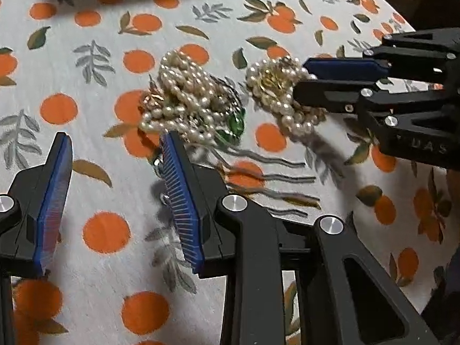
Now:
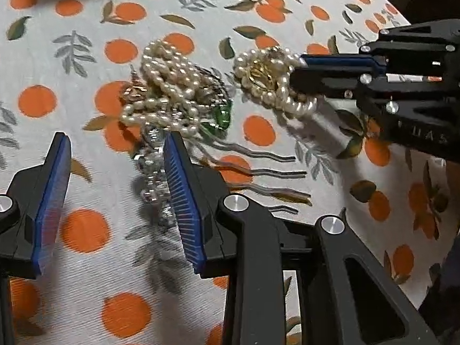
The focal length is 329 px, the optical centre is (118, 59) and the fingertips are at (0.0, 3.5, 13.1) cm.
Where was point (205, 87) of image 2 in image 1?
[220, 96]
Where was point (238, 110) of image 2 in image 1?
[250, 118]
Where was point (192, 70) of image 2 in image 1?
[207, 80]
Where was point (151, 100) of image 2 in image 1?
[168, 109]
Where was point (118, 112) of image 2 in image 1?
[137, 120]
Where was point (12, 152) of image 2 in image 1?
[35, 158]
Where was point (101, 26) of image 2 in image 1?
[119, 37]
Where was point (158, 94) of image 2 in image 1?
[175, 102]
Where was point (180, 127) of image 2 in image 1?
[197, 134]
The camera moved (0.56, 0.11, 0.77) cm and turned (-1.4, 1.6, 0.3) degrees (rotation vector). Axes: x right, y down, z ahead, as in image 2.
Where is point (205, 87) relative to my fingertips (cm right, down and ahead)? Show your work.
Same point in image 1: (220, 96)
Lens distortion: small
Corrected for the turn = (220, 96) rotated by (1.4, -1.6, -0.3) degrees = (210, 87)
Disparity in x = 210 - 205 = 5 px, too small to triangulate
Estimated depth ≈ 17.8 cm
Right of the camera = (x - centre x) · depth / focal length = (205 - 118) · 17.8 / 329 = 4.7 cm
Down from the camera = (y - centre y) · depth / focal length = (87 - 59) · 17.8 / 329 = 1.5 cm
Offset = (right, down, depth) - fingertips = (4.7, 1.5, 17.8) - (0.0, 3.5, 13.1) = (4.7, -2.0, 4.7) cm
Between the fingers? no
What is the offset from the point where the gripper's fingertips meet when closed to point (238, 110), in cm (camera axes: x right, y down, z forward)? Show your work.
Same point in image 1: (250, 118)
Lens distortion: too large to triangulate
Estimated depth ≈ 18.1 cm
Right of the camera ≈ 7.0 cm
Down from the camera ≈ 3.0 cm
Offset = (right, down, depth) - fingertips = (7.0, 3.0, 18.1) - (0.0, 3.5, 13.1) = (7.0, -0.5, 5.0) cm
Between the fingers? no
